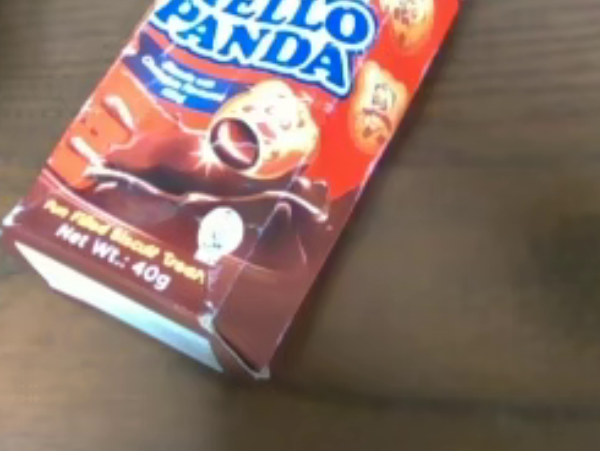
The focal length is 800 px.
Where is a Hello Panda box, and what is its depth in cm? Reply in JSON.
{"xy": [180, 216], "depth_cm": 17.8}
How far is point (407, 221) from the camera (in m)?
0.219
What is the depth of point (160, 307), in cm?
17.3
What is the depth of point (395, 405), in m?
0.200
